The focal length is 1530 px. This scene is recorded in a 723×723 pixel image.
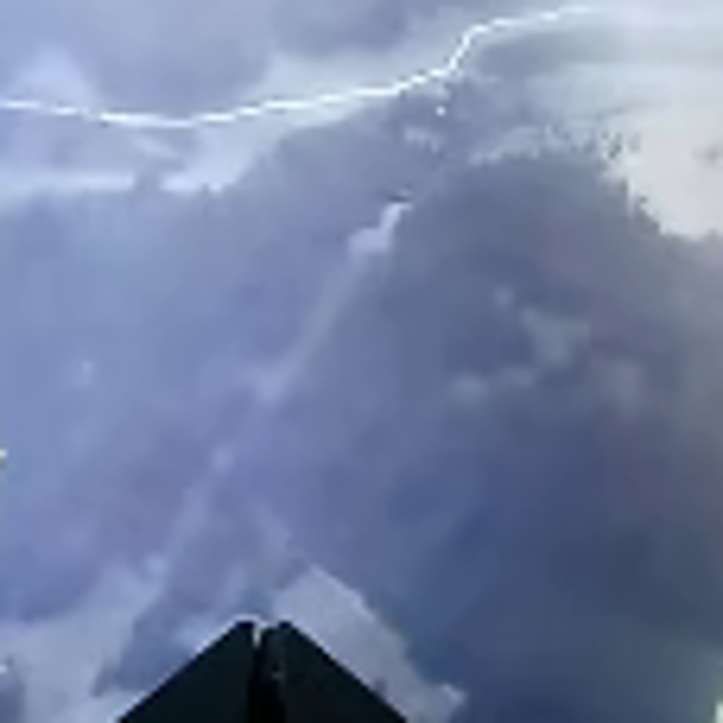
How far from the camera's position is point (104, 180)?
0.480 metres

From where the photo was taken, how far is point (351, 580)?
19.63 inches

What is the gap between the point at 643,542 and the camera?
52.8 centimetres

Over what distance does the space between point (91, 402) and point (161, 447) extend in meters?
0.026

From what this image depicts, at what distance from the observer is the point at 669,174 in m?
0.532

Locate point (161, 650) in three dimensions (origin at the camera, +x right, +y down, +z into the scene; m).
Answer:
(-0.063, 0.092, 0.478)

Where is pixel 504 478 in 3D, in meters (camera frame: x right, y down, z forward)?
(0.048, 0.039, 0.516)

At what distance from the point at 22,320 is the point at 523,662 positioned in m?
0.201

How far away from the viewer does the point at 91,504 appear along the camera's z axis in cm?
47.8

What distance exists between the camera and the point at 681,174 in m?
0.534

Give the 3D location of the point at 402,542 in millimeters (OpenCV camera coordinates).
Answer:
(14, 60, 505)

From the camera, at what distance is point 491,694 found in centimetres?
51.0

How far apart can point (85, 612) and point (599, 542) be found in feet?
0.575

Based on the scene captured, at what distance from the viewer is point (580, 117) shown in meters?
0.522

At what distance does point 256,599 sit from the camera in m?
0.488

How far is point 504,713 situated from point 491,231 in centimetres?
16.1

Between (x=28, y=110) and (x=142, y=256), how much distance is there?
5.8 centimetres

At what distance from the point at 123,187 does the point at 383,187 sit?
0.086 meters
